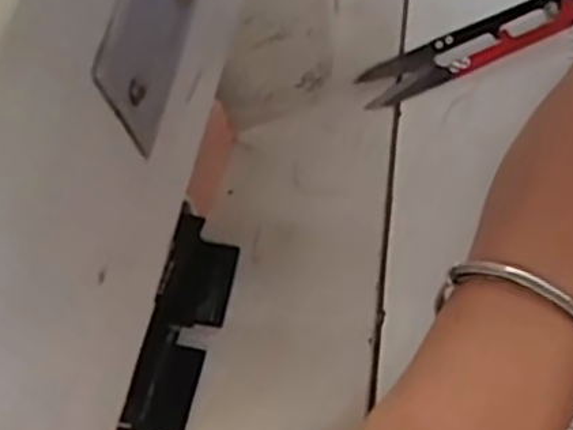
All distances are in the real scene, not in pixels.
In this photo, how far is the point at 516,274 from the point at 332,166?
4.55 inches

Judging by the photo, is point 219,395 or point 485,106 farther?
point 485,106

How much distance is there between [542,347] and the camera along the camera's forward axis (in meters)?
0.255

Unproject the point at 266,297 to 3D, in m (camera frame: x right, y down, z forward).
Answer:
(-0.007, 0.033, 0.332)

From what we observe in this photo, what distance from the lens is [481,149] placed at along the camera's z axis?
0.354 meters

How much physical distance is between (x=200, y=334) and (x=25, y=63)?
0.703 feet

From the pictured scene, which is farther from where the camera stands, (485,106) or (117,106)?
(485,106)

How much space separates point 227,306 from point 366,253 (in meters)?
0.059

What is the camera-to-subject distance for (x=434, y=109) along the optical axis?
0.368 metres

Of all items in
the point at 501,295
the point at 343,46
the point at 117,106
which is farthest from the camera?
the point at 343,46

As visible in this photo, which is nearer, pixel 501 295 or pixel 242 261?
pixel 501 295

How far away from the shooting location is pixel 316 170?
0.360m

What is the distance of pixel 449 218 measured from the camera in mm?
340

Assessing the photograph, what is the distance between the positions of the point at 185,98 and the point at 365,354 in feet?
0.570

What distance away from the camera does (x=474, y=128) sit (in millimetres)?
362

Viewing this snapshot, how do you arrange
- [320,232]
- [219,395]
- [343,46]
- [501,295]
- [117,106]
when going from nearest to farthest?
[117,106] → [501,295] → [219,395] → [320,232] → [343,46]

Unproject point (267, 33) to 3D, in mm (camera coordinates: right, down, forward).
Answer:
(-6, -69, 337)

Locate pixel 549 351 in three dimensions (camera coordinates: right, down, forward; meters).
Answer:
(0.082, 0.042, 0.255)

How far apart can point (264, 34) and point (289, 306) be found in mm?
106

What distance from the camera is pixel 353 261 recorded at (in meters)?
0.337

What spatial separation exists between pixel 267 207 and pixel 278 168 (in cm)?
2.0

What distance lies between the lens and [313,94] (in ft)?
1.234

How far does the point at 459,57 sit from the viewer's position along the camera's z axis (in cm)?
37.7
